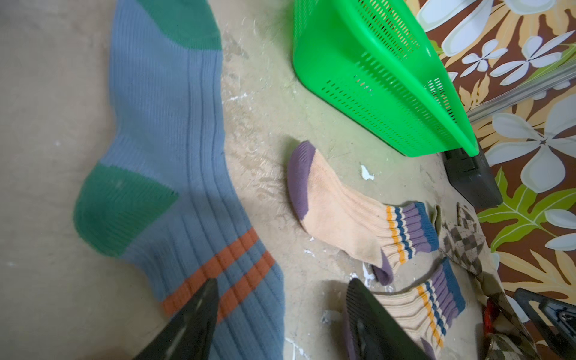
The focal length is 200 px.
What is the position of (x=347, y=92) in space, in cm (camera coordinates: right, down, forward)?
(7.5, -9.7, 24.8)

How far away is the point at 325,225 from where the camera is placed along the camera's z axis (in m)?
0.20

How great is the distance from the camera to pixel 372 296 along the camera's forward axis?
3.16 inches

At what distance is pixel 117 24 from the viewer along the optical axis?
4.95 inches

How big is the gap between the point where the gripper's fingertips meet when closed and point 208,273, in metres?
0.05

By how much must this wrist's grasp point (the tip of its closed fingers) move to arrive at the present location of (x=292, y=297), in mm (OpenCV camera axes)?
(5, 37, 62)

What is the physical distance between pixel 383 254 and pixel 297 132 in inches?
6.12

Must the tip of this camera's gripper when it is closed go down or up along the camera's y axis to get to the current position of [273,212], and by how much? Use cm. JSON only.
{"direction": "up", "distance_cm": 2.2}

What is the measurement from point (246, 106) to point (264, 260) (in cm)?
13.1

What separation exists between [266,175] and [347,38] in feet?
0.46

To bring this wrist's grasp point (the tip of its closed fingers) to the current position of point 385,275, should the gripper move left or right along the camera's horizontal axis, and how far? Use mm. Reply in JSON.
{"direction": "right", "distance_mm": 106}

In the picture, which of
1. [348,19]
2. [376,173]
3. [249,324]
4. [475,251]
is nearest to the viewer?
[249,324]

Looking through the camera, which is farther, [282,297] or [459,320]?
[459,320]

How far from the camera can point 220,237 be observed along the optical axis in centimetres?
13.1

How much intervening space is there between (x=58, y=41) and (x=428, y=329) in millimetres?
410

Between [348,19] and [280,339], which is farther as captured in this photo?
[348,19]

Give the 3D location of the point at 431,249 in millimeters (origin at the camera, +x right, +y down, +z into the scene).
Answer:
(227, 106, 315)

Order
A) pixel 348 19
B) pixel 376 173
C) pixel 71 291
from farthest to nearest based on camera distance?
pixel 376 173, pixel 348 19, pixel 71 291

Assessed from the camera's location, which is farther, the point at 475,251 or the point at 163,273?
the point at 475,251

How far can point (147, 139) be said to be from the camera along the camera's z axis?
0.12 meters

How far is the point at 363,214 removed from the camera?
0.23m

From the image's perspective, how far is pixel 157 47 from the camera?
143 millimetres

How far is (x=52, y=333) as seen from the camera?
8.6 cm

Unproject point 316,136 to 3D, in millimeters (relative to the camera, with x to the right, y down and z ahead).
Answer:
(37, -46, 243)

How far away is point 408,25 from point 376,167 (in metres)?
0.29

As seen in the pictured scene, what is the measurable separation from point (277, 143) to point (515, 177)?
0.79 metres

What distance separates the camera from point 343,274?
19.7cm
